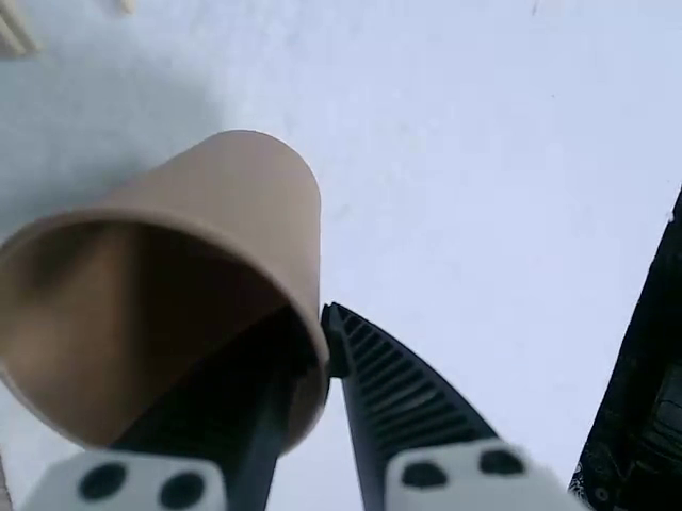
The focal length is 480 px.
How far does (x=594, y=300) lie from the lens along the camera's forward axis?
35.5cm

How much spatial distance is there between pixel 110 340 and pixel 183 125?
0.088m

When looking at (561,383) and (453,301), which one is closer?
(453,301)

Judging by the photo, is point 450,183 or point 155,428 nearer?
point 155,428

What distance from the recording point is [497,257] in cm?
29.2

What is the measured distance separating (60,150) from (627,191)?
1.159 feet

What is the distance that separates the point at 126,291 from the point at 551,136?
0.848 feet

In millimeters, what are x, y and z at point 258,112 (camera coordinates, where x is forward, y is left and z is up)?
(201, 39, 60)

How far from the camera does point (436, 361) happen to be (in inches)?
11.07

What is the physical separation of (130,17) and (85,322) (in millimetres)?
110

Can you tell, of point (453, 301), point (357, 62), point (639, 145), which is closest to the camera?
point (357, 62)

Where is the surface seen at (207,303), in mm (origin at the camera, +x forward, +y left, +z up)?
(175, 53, -18)

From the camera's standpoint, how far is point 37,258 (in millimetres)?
117

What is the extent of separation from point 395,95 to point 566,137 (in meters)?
0.135

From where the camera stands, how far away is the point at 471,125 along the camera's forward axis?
0.263m

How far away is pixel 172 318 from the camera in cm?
16.4

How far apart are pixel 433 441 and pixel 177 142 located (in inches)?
5.96

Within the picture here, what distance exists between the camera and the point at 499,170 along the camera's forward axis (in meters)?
0.280

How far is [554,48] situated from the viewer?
288 mm

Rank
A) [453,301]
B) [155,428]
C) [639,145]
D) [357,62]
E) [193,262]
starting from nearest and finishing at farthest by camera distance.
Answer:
1. [155,428]
2. [193,262]
3. [357,62]
4. [453,301]
5. [639,145]

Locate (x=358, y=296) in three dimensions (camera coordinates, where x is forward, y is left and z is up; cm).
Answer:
(24.4, -0.4, -2.1)

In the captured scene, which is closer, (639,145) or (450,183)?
(450,183)

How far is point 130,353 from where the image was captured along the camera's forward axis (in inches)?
5.75
